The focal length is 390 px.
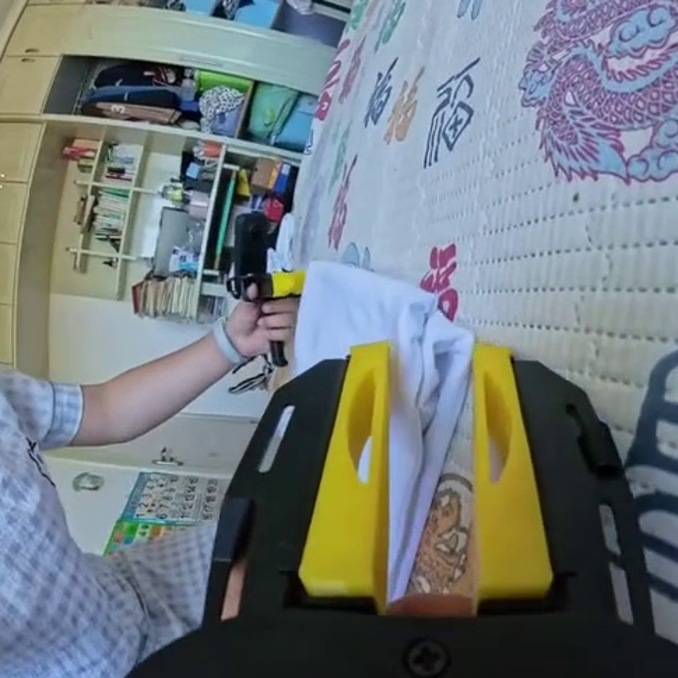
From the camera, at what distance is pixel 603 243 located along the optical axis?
0.355ft

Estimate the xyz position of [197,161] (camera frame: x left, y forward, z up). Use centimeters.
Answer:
(113.7, 283.1, 134.4)

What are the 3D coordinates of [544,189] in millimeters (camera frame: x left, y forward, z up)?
(-82, 139, 63)

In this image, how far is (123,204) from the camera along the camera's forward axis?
9.236 feet

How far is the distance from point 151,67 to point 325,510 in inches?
132.96

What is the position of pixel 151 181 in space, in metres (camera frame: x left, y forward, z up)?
(1.548, 2.908, 1.241)

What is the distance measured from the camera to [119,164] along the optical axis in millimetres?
2742

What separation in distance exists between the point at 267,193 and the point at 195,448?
1.98m

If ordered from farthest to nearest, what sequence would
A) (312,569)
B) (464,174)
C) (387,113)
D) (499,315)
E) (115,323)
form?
(115,323) > (387,113) > (464,174) > (499,315) > (312,569)

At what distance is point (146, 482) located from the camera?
2.27 metres

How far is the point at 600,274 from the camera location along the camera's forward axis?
0.11 metres

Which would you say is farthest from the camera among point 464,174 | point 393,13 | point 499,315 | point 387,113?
point 393,13

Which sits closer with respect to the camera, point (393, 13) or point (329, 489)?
point (329, 489)

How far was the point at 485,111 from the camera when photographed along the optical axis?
187 mm

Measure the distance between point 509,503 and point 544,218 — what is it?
121 mm

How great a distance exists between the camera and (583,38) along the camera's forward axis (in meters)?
0.12

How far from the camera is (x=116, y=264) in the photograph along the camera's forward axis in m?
2.92

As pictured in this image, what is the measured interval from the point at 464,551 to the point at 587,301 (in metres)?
0.13

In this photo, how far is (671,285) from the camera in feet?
0.27

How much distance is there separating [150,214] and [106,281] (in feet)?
2.04

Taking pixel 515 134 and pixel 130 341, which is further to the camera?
pixel 130 341

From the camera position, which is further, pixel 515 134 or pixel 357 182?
pixel 357 182

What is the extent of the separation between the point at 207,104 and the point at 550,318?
3.17m
